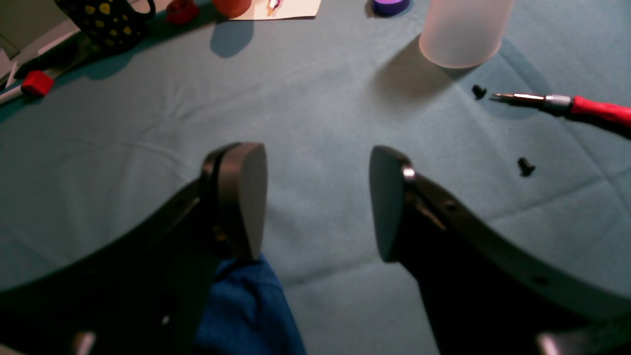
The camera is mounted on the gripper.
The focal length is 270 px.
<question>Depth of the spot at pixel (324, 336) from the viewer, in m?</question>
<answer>It's 0.212 m away.</answer>
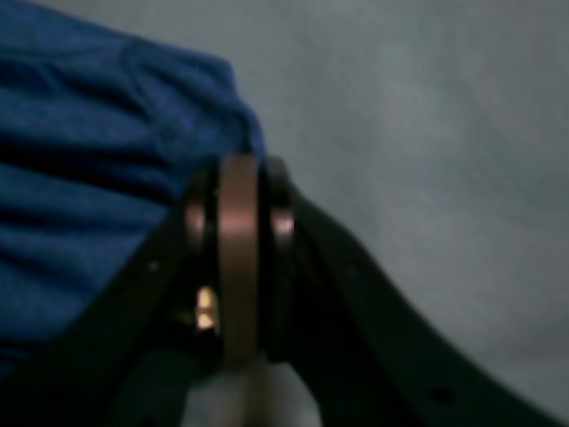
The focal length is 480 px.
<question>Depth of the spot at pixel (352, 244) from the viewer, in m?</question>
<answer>It's 0.088 m away.</answer>
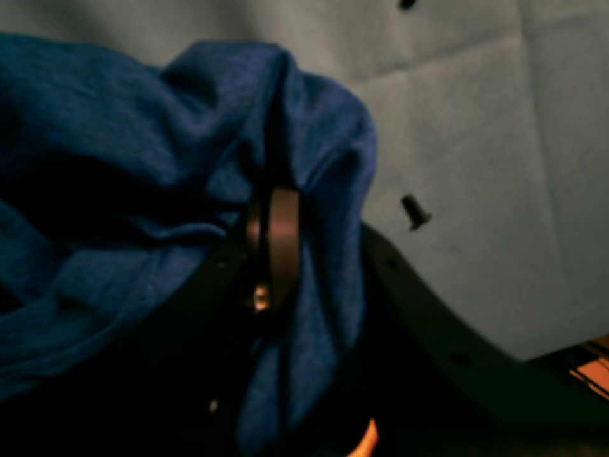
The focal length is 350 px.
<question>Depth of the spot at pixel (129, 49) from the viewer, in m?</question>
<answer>It's 0.151 m away.</answer>
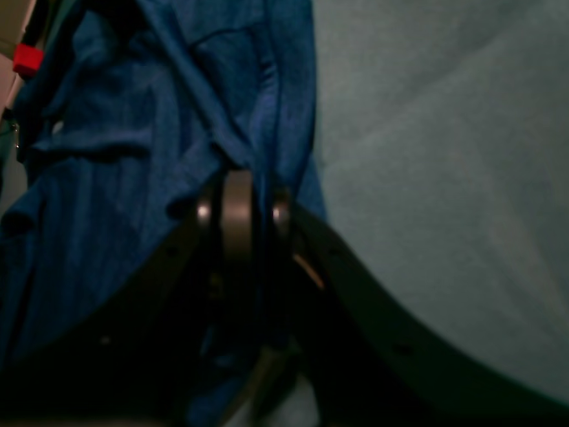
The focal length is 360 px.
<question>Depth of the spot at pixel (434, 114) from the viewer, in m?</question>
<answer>It's 0.120 m away.</answer>
